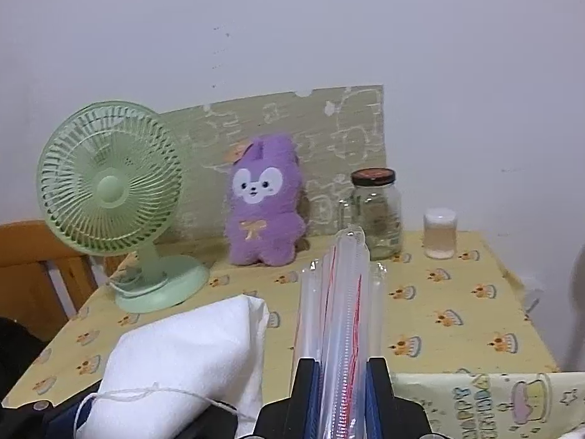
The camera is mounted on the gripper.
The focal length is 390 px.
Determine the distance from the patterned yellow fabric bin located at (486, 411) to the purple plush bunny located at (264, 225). 469 mm
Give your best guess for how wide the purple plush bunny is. 122 mm
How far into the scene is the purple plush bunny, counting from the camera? 622 mm
